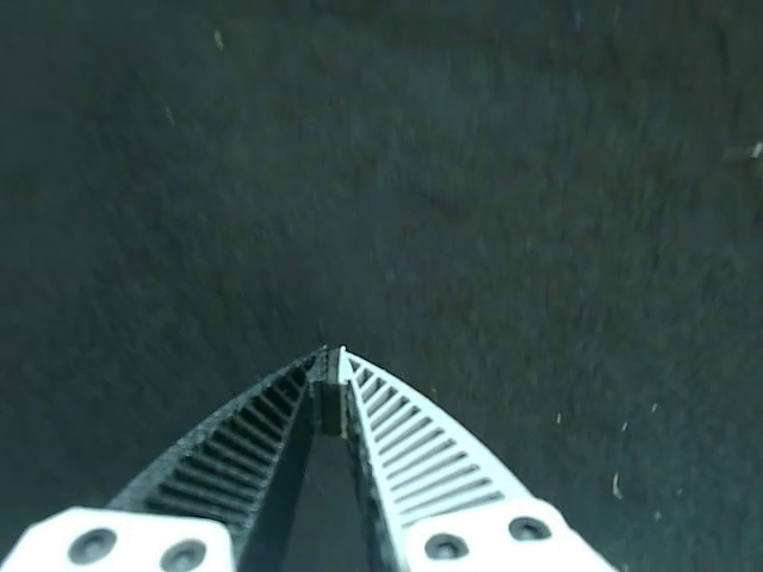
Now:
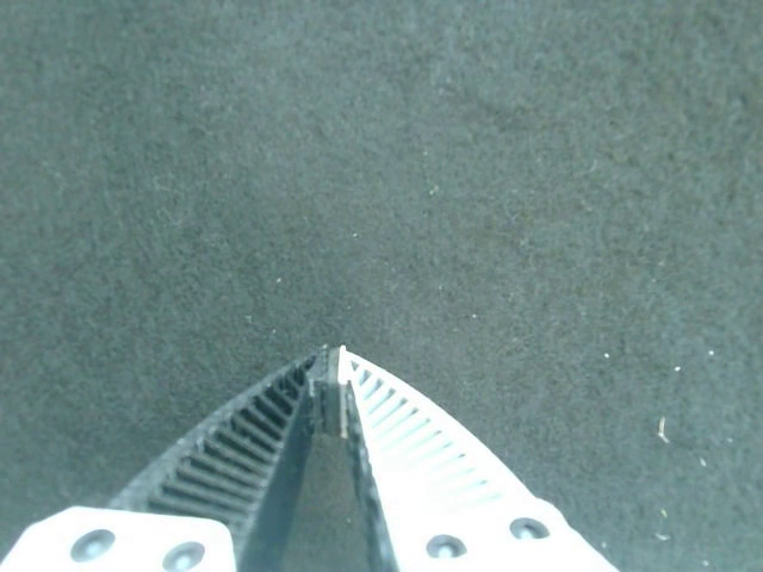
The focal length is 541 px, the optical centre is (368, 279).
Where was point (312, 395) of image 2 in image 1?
moved
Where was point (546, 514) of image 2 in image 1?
on the gripper
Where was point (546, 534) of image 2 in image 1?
on the gripper
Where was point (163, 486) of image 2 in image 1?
on the gripper
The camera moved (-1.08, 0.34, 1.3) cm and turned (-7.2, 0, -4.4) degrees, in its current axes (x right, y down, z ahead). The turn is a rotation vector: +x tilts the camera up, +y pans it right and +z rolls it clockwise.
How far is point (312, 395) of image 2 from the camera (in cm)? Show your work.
Match in image 1: it moved, so can't triangulate
Depth: about 12.1 cm
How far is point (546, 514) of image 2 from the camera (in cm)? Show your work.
Match in image 1: it moves with the camera, so can't triangulate
Depth: about 7.8 cm
